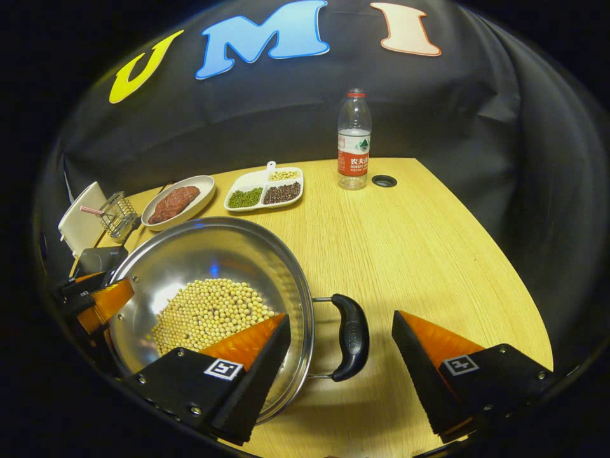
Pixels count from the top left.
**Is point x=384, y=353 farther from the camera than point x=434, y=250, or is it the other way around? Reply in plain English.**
Given point x=384, y=353 and point x=434, y=250, the farther one from the lens is point x=434, y=250.

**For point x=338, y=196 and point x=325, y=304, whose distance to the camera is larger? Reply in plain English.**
Between point x=325, y=304 and point x=338, y=196, the one that lies farther from the camera is point x=338, y=196.

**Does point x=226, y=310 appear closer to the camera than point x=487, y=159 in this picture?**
yep

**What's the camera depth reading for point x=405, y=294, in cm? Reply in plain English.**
From the look of it, point x=405, y=294 is 20.1cm from the camera.

